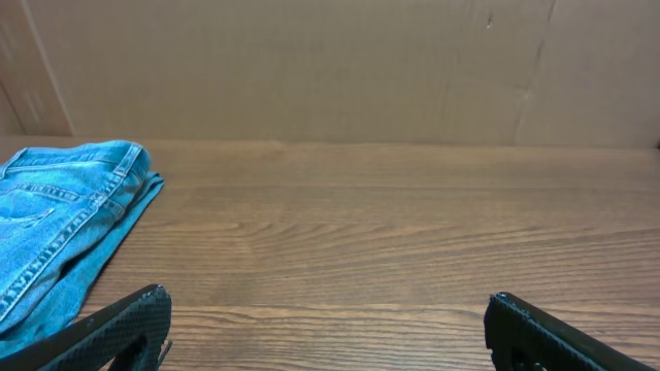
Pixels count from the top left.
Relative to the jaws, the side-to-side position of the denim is 0.269 m to the left.
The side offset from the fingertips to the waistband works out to 0.244 m to the left.
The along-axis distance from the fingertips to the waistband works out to 0.291 m.
